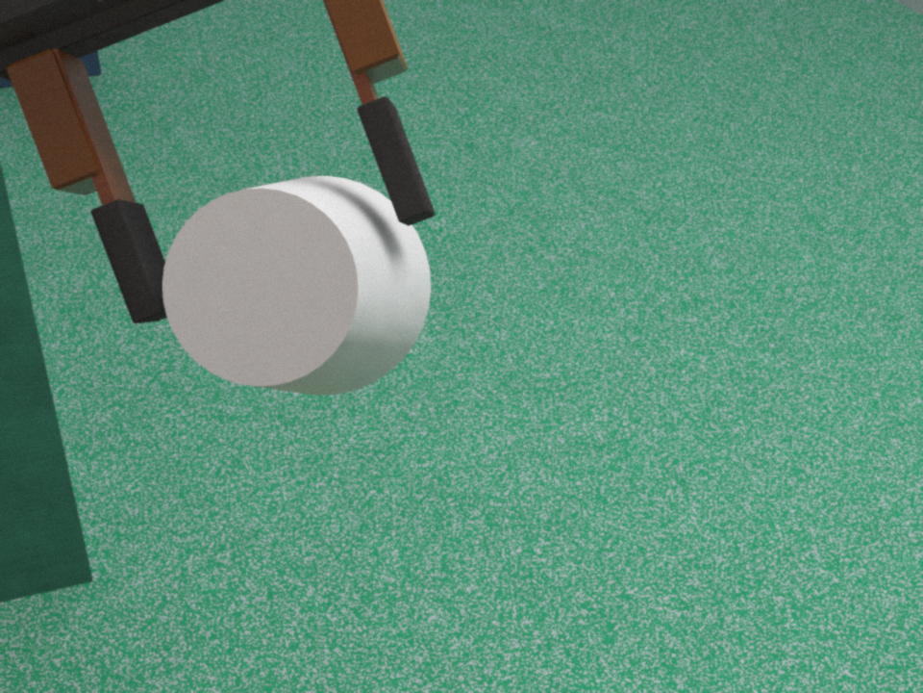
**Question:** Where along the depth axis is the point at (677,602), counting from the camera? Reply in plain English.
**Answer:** Close to 167.7 cm.

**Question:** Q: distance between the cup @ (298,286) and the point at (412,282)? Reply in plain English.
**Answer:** It comes to 7.5 cm.

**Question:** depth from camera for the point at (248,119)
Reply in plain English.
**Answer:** 264.1 cm or so.

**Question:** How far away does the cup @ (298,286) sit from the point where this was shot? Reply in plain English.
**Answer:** The depth is 34.5 cm.

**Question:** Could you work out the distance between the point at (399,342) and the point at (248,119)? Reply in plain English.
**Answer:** approx 229.8 cm

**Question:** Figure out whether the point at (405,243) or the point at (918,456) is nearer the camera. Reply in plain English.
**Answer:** Going with the point at (405,243).

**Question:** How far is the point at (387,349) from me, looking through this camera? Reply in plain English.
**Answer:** Estimated at 41.0 cm.

